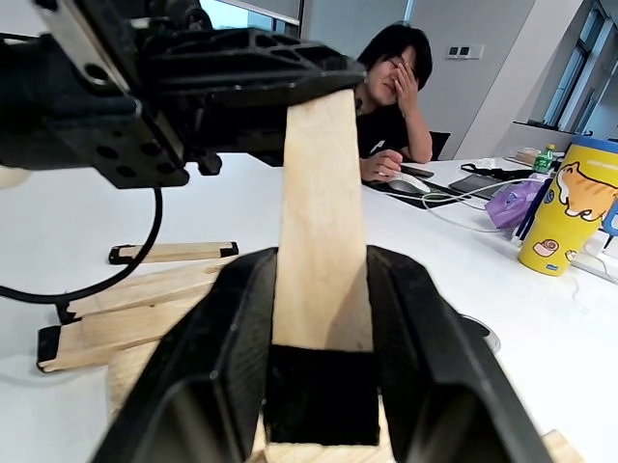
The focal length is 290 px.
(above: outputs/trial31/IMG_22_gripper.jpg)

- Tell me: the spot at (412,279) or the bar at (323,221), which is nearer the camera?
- The nearer to the camera, of the spot at (412,279) and the bar at (323,221), is the spot at (412,279).
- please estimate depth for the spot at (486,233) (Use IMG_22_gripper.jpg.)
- Judging by eye, the spot at (486,233) is 59cm from the camera.
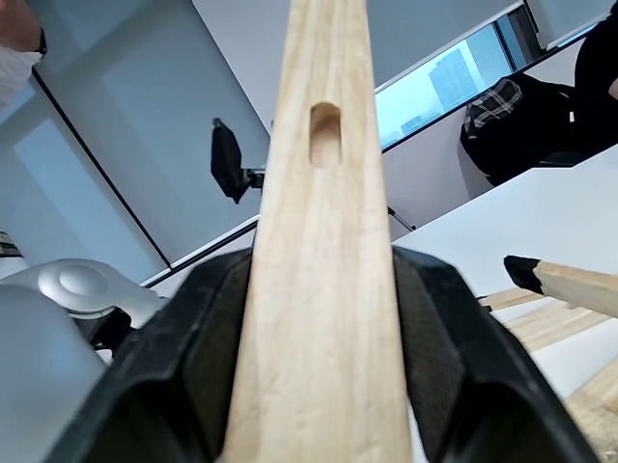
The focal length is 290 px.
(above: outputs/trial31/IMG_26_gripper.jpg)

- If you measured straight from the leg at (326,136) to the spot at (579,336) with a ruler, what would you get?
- Taking depth into account, the leg at (326,136) and the spot at (579,336) are 35cm apart.
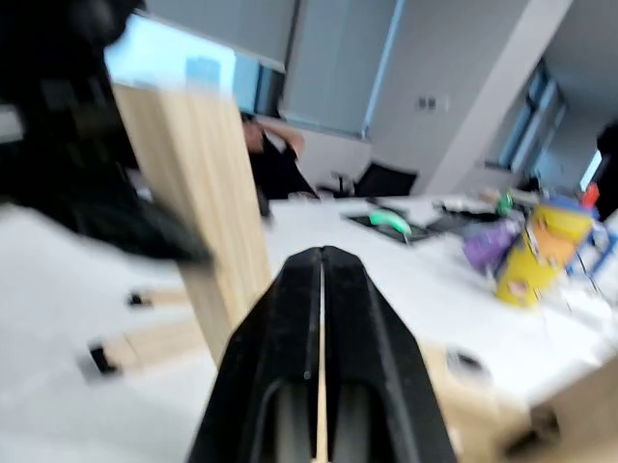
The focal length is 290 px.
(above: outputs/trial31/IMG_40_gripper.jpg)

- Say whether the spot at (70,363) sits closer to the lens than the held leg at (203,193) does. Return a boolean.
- False
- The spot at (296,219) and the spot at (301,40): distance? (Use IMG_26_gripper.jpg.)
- Taking depth into account, the spot at (296,219) and the spot at (301,40) are 7cm apart.
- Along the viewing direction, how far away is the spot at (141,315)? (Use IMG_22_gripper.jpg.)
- The distance between the lens and the spot at (141,315) is 23cm.
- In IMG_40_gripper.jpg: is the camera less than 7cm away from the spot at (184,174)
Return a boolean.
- False
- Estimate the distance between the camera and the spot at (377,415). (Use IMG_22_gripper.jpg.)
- The distance from the camera to the spot at (377,415) is 8cm.
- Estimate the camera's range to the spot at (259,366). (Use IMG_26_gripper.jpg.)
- The spot at (259,366) is at a depth of 7cm.
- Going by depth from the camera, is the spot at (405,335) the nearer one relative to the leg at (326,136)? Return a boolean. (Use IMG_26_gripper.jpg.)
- True
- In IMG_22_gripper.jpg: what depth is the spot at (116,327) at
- Looking through the camera, the spot at (116,327) is about 22cm away.
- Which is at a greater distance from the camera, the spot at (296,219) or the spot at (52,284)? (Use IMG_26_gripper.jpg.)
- Of the spot at (296,219) and the spot at (52,284), the one farther from the camera is the spot at (52,284).
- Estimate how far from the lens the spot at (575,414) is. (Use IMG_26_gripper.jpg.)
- The spot at (575,414) lies at roughly 22cm from the camera.
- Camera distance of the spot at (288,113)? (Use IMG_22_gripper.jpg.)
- The distance from the camera to the spot at (288,113) is 11cm.
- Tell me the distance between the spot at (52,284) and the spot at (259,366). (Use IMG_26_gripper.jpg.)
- Measured in 3D, the distance from the spot at (52,284) to the spot at (259,366) is 26cm.
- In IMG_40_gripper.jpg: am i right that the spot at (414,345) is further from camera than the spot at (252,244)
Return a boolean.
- False
